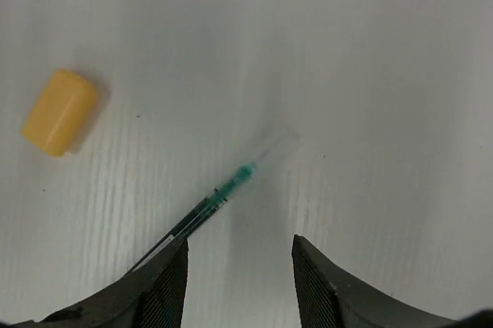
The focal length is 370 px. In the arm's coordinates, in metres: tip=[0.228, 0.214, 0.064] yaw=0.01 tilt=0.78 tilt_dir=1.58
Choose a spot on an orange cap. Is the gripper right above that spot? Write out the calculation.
Orange cap: at (64, 105)
Where the gripper would land: (238, 223)
Gap right in the image ≈ -0.084 m
Gap up in the image ≈ 0.062 m
Image right, in the arm's axes = (cos(yaw), sin(yaw)) = (cos(0.01), sin(0.01)) = (1.000, 0.010)
Image up, in the arm's axes = (-sin(yaw), cos(yaw)) = (-0.010, 1.000)
Move = gap right · image right + gap up · image up = -0.084 · (1.000, 0.010) + 0.062 · (-0.010, 1.000) = (-0.085, 0.061) m
New position = tip + move = (0.228, 0.214) + (-0.085, 0.061) = (0.143, 0.275) m
Distance to move = √((-0.085)² + 0.061²) = 0.105 m
Lined up (within 0.02 m)? 0.105 ≥ 0.02, so no
